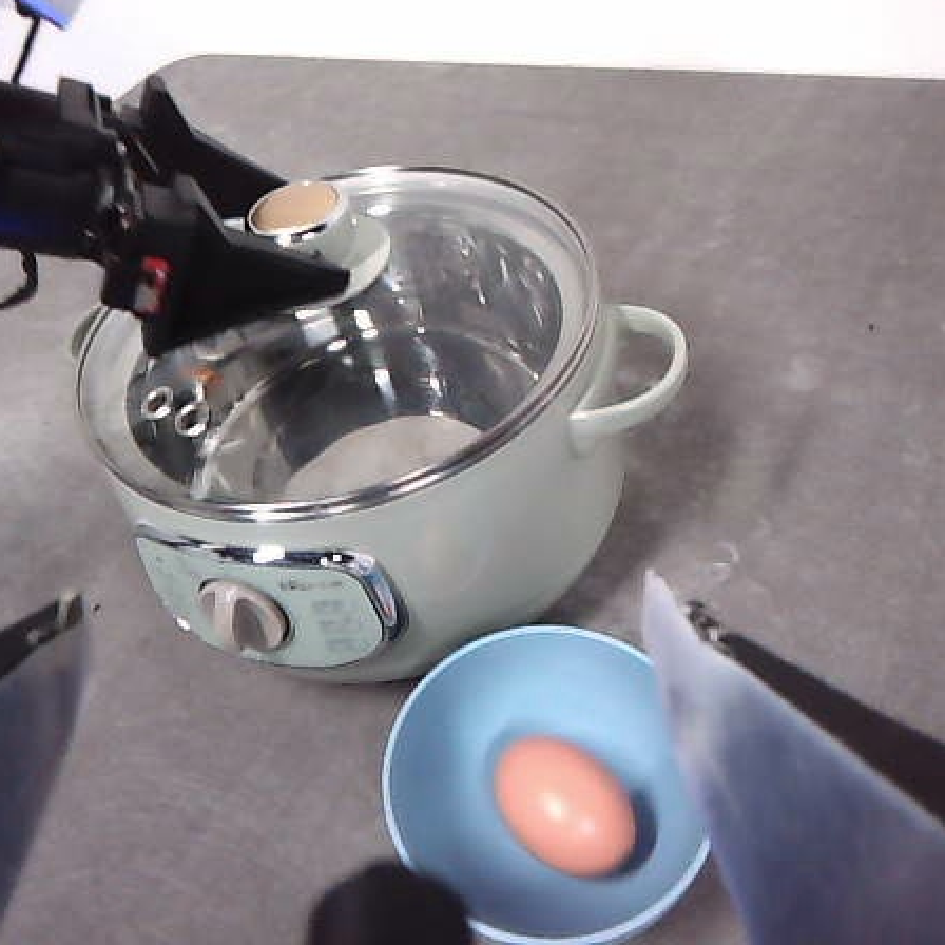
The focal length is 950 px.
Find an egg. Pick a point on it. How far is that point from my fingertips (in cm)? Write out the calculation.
Where the fingertips would meet: at (374, 619), depth ≈ 13.4 cm
Egg: at (564, 806), depth ≈ 35.0 cm
Ahead = object depth - fingertip depth = 35.0 - 13.4 = 21.6 cm
Right of the fingertips ≈ 6.9 cm
Down from the fingertips ≈ 11.0 cm
Total distance = sqrt(ahead^2 + right^2 + down^2) = sqrt(21.6^2 + 6.9^2 + 11.0^2) = 25.2 cm
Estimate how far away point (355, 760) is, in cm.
42.3
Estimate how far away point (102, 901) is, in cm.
40.3
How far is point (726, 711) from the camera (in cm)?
11.0
